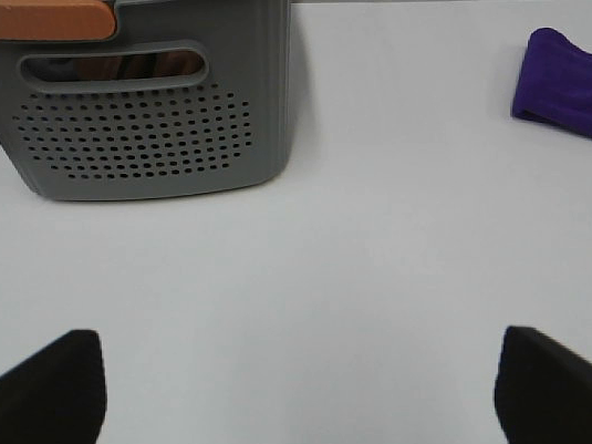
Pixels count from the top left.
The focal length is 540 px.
Prompt: How far away from the viewer does the grey perforated basket @ <148, 104> sit? [metres] Reply in plain English.
Response: The image puts the grey perforated basket @ <148, 104> at a depth of 0.383 m.

Prompt: Camera view: the grey perforated basket @ <148, 104> left or right of the gripper? Reply in plain English.
Response: To reach the grey perforated basket @ <148, 104>, the hand has to go left.

Prompt: I'm the arm. In my wrist camera, how far is the grey perforated basket @ <148, 104> above or below where I'm pointing? [metres] Reply in plain English.
Response: In the wrist camera image, the vertical offset of the grey perforated basket @ <148, 104> from the gripper's pointing line is 0.014 m up.

